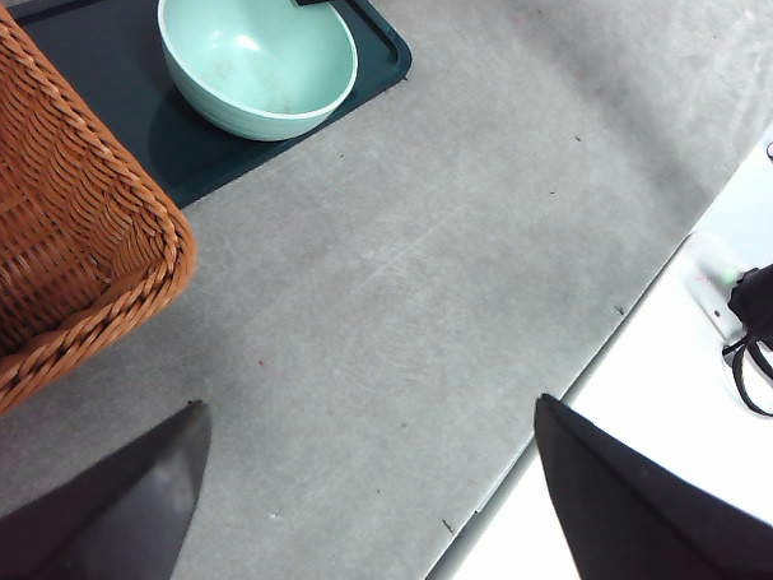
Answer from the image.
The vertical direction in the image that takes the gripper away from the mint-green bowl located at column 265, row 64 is down.
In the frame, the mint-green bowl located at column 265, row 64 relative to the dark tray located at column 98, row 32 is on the right.
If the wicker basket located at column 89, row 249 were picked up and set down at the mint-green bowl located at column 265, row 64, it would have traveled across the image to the right.
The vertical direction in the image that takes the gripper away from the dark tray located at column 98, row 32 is down.
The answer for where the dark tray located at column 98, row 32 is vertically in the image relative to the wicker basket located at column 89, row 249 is up.
